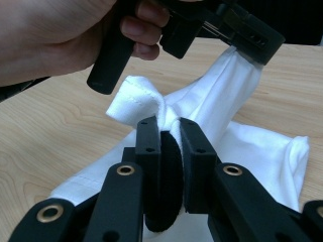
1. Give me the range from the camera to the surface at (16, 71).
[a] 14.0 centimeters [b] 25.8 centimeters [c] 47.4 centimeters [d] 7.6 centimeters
a
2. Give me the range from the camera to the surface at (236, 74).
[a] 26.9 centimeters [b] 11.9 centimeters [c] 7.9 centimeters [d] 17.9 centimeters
d
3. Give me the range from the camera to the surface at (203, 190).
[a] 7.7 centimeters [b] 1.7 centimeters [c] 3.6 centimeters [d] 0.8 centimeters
a
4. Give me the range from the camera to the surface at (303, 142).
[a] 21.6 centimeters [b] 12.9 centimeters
a
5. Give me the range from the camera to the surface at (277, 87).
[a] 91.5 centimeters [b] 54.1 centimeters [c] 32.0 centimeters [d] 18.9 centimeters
c
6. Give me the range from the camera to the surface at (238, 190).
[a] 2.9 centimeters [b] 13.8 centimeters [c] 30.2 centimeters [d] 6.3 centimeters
d
